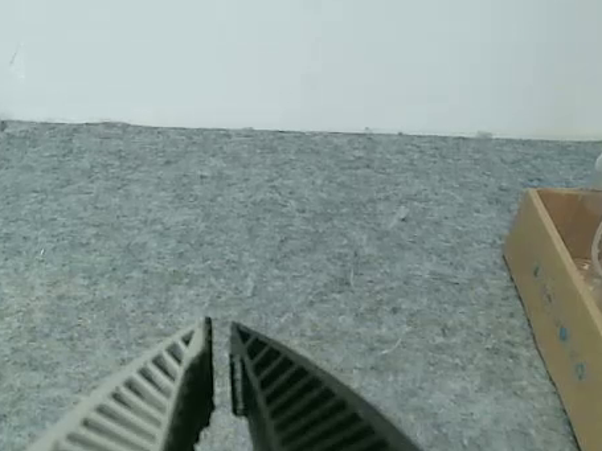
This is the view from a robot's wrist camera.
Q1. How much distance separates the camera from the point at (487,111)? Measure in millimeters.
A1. Approximately 541mm

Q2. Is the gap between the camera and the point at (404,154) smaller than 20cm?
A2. No

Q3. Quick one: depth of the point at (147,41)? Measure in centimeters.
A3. Approximately 48cm

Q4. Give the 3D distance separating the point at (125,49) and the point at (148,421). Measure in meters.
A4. Approximately 0.45m

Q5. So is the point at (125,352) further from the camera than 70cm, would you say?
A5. No

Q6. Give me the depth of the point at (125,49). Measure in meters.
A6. Approximately 0.49m

